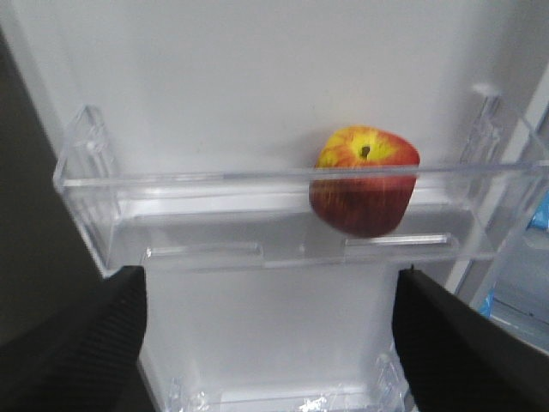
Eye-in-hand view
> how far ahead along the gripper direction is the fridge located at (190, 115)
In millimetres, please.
197
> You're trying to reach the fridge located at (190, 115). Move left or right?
left
